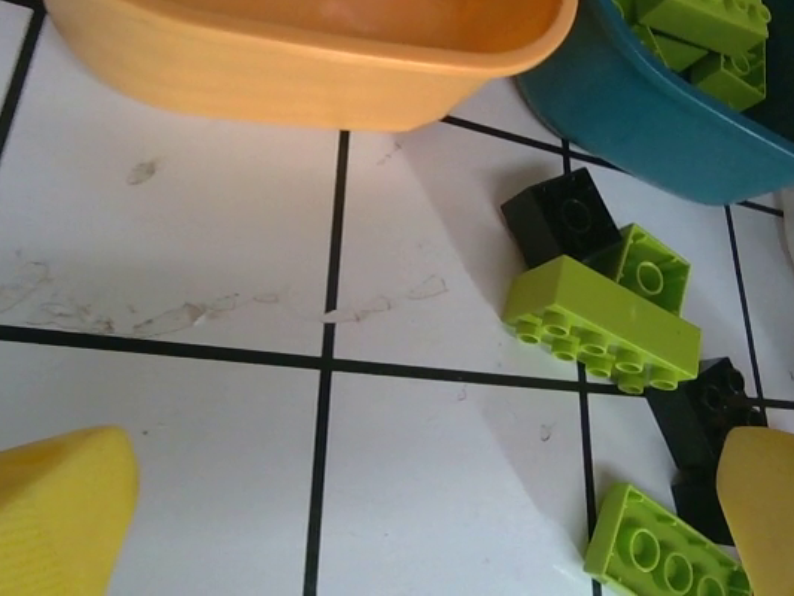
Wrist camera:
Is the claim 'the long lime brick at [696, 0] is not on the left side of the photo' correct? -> yes
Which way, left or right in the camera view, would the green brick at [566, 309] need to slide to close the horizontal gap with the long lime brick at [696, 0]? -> right
